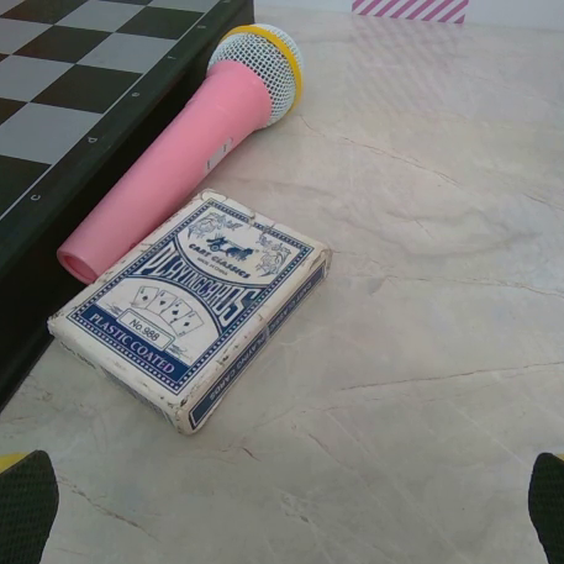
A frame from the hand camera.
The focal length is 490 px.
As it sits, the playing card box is 2.0 centimeters tall.
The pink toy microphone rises 5.0 centimeters from the table.
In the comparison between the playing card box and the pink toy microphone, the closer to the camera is the playing card box.
